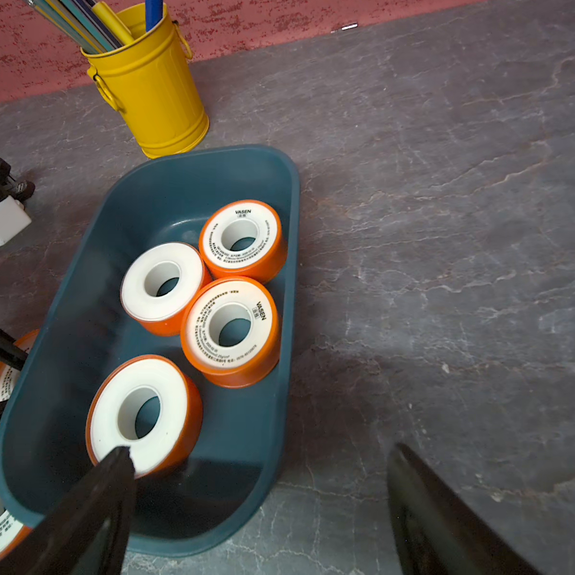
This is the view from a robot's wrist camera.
Would nudging the camera leftward bring the yellow pen bucket at [141, 76] closer to the middle of the view?
Answer: Yes
Is the pixel column number of the yellow pen bucket at [141, 76] higher than that of the image's centre column?
Answer: No
